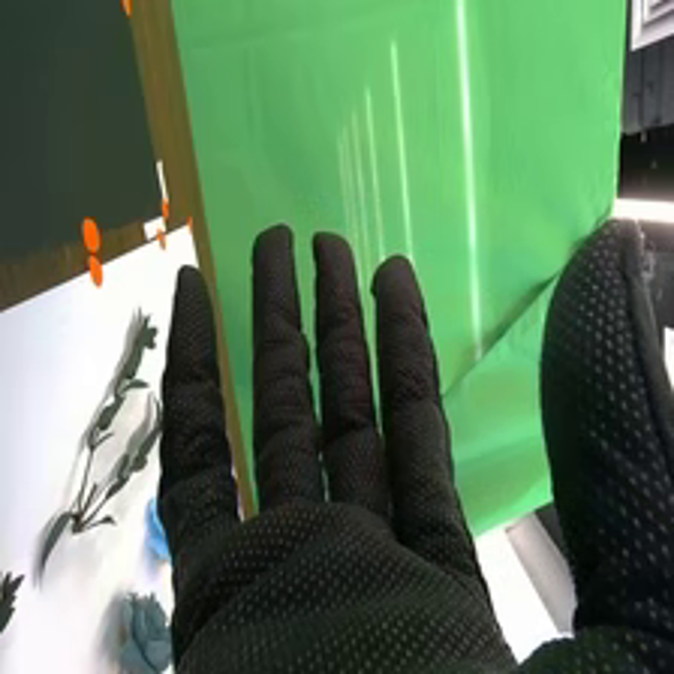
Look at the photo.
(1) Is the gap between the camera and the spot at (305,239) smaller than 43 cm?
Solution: Nope
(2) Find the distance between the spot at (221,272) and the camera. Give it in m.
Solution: It's 0.550 m away.
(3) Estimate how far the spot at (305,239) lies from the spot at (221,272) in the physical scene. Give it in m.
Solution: That's roughly 0.140 m.
